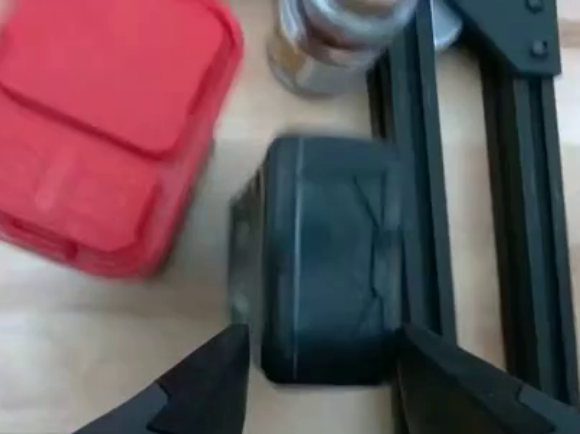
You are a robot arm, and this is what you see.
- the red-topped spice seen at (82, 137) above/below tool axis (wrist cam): Up 5 cm.
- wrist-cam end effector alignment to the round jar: Right 1 cm, up 7 cm.
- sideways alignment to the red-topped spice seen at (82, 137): Left 5 cm.
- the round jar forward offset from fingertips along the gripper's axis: 7 cm.
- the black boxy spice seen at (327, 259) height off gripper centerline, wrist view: Up 2 cm.
